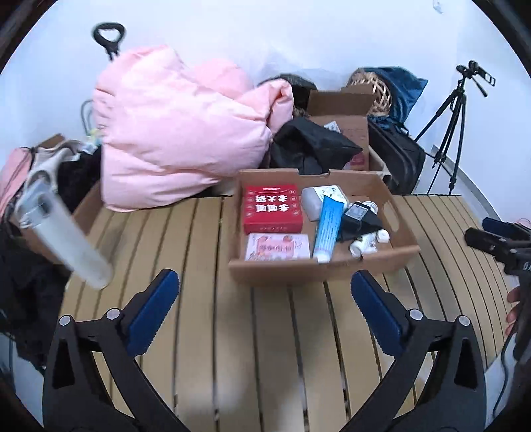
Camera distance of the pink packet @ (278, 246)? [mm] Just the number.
325

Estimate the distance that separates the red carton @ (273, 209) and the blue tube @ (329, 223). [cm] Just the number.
10.0

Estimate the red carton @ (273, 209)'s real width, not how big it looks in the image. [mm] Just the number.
102

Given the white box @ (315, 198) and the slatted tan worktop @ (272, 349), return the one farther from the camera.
white box

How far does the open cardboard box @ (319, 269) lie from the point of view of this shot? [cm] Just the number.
26.3

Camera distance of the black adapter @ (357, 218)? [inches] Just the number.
13.1

